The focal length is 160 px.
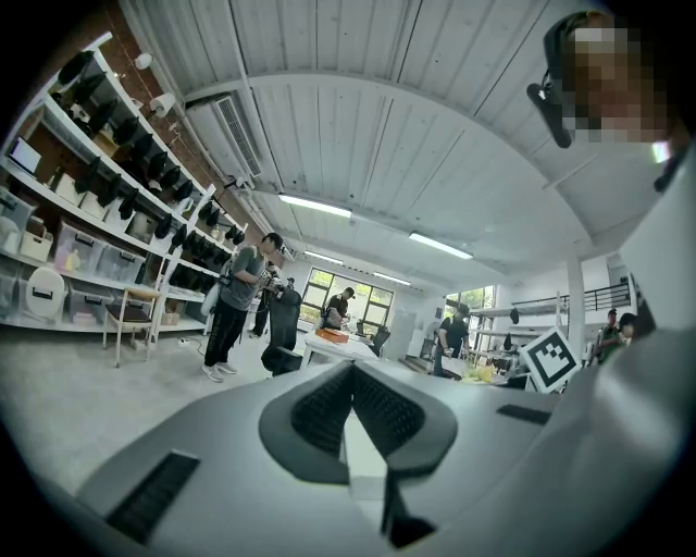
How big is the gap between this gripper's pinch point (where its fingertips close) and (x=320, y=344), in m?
1.227

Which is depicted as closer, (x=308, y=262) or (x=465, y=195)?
(x=465, y=195)

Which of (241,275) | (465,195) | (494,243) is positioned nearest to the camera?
(241,275)

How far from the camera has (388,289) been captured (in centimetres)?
508.9

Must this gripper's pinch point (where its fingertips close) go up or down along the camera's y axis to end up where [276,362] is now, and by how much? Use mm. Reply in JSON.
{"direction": "down", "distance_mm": 674}

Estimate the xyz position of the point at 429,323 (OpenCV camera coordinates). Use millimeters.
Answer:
(2678, 1467, 4962)

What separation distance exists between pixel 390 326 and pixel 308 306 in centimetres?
276.5

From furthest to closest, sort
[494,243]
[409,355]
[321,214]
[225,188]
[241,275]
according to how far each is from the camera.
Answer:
1. [409,355]
2. [321,214]
3. [494,243]
4. [225,188]
5. [241,275]

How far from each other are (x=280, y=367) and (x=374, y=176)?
2481 millimetres

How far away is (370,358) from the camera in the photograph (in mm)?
1235

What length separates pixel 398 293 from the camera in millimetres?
5149

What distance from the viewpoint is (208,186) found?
76.36 inches

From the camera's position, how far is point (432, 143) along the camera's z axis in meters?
1.310

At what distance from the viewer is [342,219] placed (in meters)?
3.307

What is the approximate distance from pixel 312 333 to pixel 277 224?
12.769ft

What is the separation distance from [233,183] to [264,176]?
0.691 metres

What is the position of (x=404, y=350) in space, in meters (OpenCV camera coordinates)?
(1.890, 2.408, 5.068)

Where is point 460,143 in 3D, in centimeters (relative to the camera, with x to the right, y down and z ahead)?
(114.8, -138.7, 117.4)

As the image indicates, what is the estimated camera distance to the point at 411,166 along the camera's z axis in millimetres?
1698

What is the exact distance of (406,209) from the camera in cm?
247.7

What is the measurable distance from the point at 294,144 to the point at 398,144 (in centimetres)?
135.1

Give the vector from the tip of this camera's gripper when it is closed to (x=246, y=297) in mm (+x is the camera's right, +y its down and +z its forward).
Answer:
(-1040, 135, 1400)

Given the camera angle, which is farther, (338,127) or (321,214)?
(321,214)

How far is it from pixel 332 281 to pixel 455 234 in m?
3.618

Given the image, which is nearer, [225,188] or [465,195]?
[465,195]

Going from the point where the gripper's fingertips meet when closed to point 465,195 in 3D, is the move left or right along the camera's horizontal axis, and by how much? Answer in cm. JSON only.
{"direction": "right", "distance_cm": 157.2}

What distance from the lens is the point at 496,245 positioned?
7.832 ft
